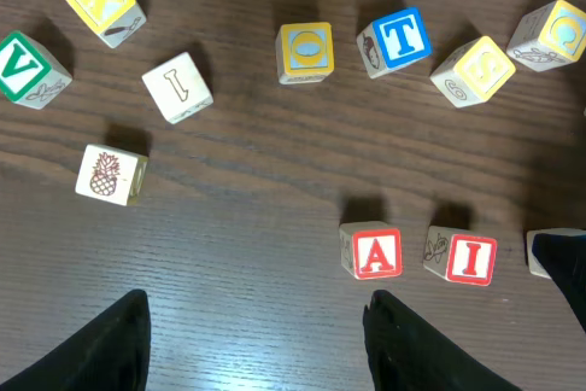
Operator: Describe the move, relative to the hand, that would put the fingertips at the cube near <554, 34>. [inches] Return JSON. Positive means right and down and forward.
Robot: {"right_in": 7.2, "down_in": -1.8, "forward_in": 7.1}
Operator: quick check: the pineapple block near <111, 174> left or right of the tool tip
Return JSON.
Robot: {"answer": "left"}
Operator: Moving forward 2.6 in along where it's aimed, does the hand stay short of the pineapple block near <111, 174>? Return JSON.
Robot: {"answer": true}
